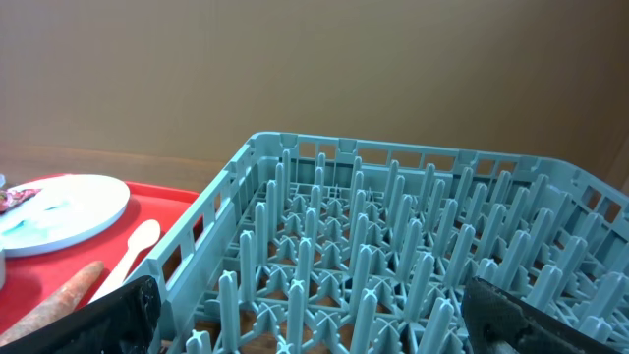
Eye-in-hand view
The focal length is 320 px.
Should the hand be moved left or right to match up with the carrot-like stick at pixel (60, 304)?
left

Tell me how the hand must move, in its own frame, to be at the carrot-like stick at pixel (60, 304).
22.2 cm to the left, 14.7 cm down and 13.3 cm forward

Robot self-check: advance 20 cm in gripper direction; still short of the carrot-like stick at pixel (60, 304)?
no

